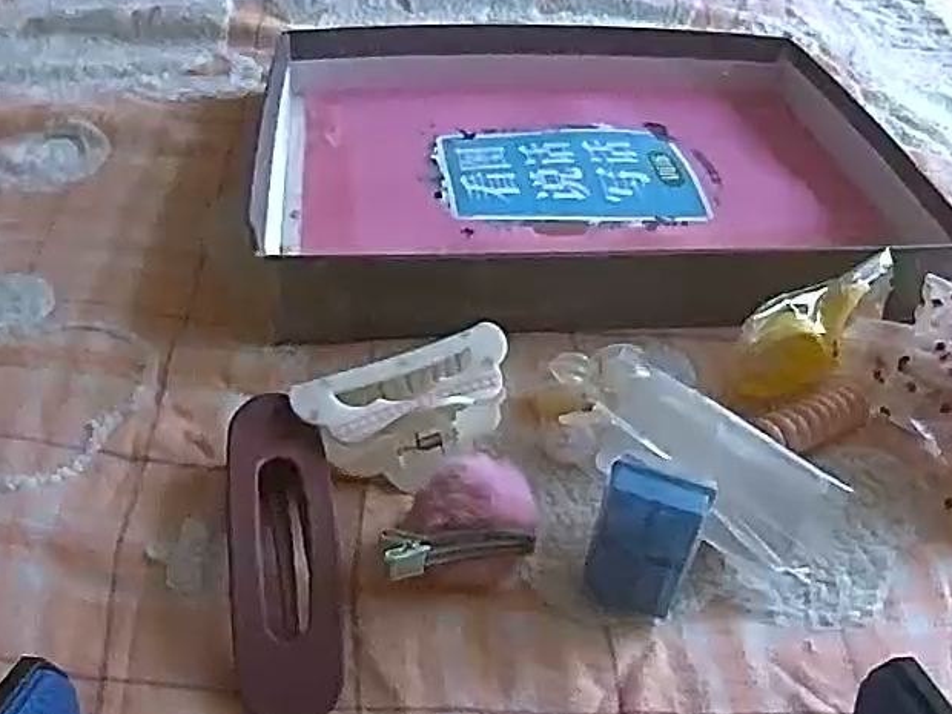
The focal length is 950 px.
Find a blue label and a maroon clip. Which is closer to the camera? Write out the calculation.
Blue label: pixel (565, 183), depth ≈ 43.5 cm
Maroon clip: pixel (283, 562), depth ≈ 27.7 cm
Comparison: 27.7 < 43.5
Closer: maroon clip
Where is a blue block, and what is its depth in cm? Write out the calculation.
Pixel: (647, 539)
Opposite edges: (626, 617), (667, 461)
Apparent span = √((667 - 626)² + (617 - 461)²) = 161 px
Physical span ≈ 5.0 cm
Distance from the camera = focal length · physical span / apparent span = 950 · 5.0 / 161 = 29.5 cm
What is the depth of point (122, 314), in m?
0.360
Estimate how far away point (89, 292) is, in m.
0.370
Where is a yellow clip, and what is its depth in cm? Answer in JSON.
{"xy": [806, 343], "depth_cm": 32.9}
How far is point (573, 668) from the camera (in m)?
0.269
